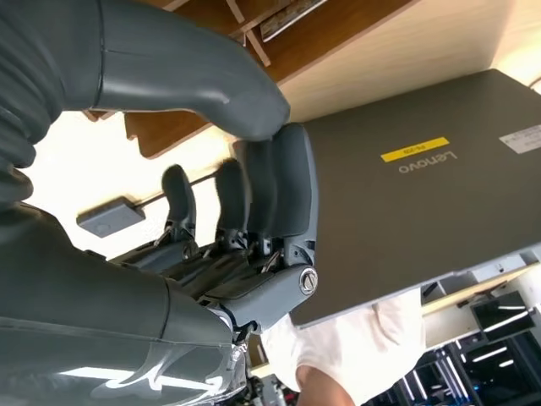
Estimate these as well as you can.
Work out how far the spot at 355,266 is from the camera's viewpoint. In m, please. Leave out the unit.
0.279
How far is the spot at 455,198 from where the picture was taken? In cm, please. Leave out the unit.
31.0
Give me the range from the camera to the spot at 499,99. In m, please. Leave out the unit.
0.404
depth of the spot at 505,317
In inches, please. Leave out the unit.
100.5
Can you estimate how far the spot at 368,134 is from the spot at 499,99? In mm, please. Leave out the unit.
158
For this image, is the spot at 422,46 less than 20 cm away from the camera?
No
